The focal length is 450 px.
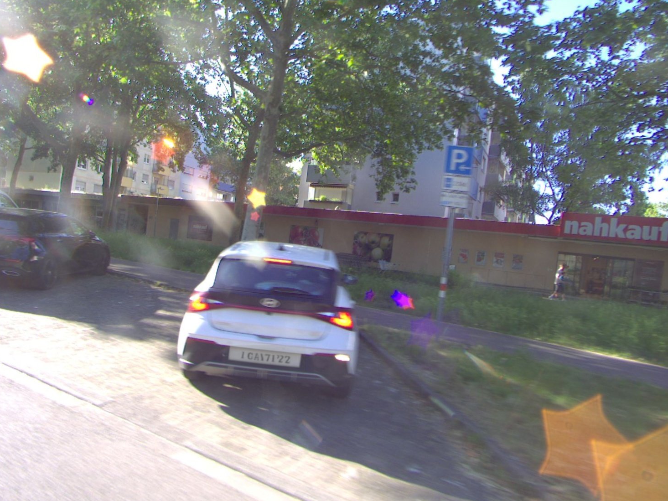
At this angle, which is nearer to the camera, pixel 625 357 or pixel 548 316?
pixel 625 357

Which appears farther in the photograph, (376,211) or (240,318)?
(376,211)

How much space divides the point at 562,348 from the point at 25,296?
962 centimetres

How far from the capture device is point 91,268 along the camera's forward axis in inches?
438

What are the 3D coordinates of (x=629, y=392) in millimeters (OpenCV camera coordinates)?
(3496, 1617, 5502)

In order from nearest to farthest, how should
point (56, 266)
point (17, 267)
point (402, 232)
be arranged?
point (17, 267) < point (56, 266) < point (402, 232)

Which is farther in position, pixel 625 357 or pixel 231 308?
pixel 625 357

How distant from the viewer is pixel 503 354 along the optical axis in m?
6.83

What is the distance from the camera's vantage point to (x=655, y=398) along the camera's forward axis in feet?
17.6

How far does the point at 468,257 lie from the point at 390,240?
5379 millimetres

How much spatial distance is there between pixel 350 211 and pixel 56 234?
92.2 feet

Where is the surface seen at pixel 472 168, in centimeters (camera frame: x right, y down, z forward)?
(205, -117, 684)

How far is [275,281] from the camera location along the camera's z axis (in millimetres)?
4508

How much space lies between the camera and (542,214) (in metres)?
35.0

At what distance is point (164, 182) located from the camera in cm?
6692

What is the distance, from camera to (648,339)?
29.7 ft

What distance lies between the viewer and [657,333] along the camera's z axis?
982cm

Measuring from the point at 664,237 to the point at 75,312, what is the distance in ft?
85.7

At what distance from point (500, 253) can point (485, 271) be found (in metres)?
1.43

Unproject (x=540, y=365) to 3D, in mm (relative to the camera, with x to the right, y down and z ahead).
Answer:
(2883, 1550, 6453)

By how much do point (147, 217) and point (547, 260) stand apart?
3759 centimetres

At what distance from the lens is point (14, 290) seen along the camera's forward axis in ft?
26.6

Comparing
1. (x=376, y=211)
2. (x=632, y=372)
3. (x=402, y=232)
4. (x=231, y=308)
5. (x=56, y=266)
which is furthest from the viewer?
(x=376, y=211)
